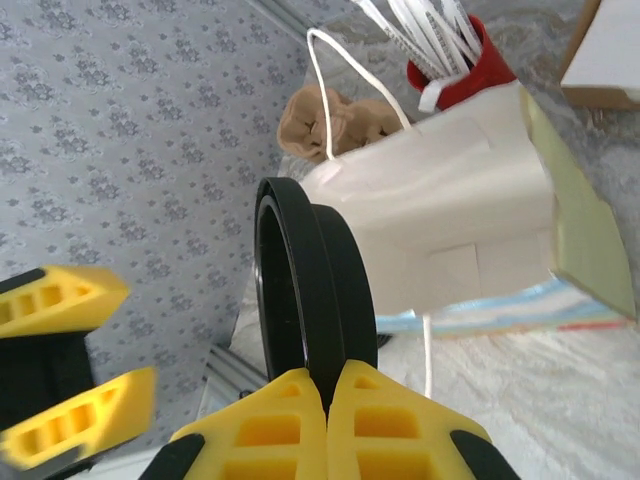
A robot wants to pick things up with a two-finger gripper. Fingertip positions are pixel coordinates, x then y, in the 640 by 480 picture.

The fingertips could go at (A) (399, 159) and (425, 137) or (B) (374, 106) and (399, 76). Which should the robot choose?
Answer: B

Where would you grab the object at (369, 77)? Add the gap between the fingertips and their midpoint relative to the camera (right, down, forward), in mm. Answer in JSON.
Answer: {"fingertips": [[377, 100], [393, 80]], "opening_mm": 29, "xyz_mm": [79, -184, 479]}

